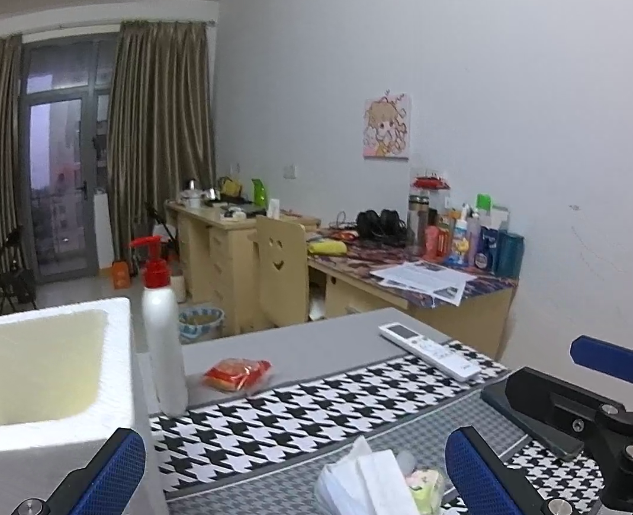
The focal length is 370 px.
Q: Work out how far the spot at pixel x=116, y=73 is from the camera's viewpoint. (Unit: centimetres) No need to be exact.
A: 286 centimetres
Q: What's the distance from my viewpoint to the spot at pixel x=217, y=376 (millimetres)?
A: 405 millimetres
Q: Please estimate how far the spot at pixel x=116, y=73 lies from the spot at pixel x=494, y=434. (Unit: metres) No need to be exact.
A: 3.87 metres
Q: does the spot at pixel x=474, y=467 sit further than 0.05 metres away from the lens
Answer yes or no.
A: Yes
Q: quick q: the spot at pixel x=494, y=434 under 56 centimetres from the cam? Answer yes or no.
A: Yes
